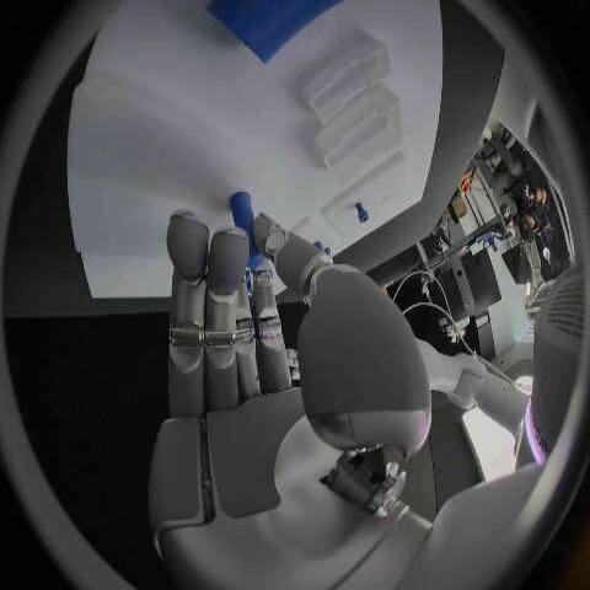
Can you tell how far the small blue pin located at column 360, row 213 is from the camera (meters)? About 0.181 m.
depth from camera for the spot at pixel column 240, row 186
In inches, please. About 4.8 in.
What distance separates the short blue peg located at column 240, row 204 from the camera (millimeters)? About 121 mm.
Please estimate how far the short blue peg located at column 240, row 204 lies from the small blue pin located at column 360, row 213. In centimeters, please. About 14.2 cm.
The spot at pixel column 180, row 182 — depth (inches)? About 3.7 in.
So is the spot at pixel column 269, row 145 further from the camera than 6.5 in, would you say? No.
